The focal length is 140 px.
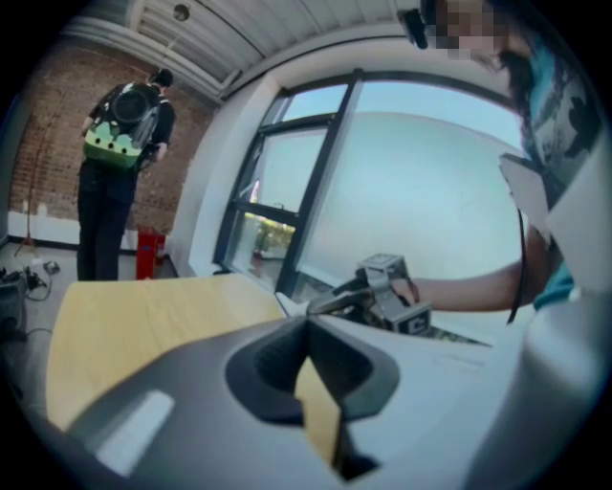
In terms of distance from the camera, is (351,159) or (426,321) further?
(351,159)

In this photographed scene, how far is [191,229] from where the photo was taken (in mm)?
1234

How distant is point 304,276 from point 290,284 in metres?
0.13

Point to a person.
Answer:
(122,181)

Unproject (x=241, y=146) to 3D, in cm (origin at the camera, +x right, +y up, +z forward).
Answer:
(-69.7, 104.0, 127.6)

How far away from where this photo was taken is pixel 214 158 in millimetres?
1190

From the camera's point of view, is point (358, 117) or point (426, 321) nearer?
point (426, 321)

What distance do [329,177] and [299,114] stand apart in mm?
1056

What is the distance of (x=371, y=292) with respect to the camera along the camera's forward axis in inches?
8.17

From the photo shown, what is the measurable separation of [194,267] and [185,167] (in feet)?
5.48

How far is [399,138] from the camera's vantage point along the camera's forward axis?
751mm

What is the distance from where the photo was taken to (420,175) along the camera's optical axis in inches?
27.12

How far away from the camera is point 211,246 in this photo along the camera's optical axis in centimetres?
137.9

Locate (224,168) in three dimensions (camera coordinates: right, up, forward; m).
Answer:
(-0.831, 0.763, 1.229)

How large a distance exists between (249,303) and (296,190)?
3.262 feet

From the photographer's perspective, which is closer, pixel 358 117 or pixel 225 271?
pixel 358 117

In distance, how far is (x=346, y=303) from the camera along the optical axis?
0.706 feet

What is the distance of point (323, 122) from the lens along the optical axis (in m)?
0.95
